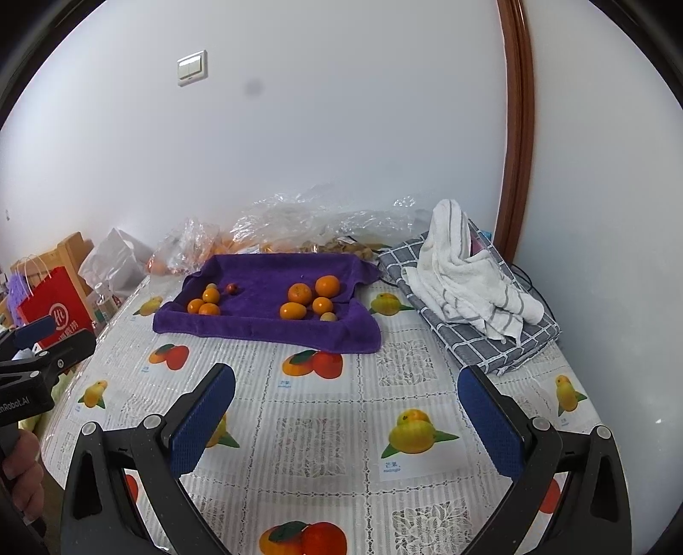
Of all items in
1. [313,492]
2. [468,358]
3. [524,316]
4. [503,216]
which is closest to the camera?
[313,492]

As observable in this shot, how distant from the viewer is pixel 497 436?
0.070 m

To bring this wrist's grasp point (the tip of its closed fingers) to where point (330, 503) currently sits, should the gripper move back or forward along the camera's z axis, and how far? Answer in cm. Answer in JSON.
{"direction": "forward", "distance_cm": 6.5}

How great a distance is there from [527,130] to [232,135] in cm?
71.2

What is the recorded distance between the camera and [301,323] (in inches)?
14.51

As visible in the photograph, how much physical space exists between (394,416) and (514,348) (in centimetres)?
20.1

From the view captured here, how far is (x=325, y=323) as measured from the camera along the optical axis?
1.196ft

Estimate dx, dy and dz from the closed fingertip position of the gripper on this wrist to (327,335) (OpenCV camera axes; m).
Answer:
(-0.028, 0.026, 0.234)

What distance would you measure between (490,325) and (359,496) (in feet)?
0.926

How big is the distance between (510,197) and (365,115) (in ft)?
1.337

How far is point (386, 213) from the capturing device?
0.496 metres

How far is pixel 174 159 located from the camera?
52.9cm

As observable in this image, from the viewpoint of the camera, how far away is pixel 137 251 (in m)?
0.679

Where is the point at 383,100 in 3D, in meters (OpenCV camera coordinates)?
(0.083, -0.424, 0.470)

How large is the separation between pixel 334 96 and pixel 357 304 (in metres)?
0.458

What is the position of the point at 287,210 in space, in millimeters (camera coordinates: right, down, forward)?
(-134, -181, 566)

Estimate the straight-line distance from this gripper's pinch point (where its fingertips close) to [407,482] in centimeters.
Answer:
18.5

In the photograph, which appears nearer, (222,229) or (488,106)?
(488,106)

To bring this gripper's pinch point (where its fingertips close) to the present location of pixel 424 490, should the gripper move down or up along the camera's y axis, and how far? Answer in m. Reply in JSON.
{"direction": "down", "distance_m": 0.162}

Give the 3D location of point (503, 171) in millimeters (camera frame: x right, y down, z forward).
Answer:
(404, -307, 542)

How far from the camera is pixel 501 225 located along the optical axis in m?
0.600

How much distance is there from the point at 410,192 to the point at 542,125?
0.388 metres

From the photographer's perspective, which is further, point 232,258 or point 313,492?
point 232,258

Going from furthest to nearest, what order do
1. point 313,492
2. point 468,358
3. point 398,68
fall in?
point 398,68 > point 468,358 > point 313,492

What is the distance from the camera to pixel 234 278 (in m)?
0.528

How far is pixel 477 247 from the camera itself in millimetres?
458

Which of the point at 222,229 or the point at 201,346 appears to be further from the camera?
the point at 222,229
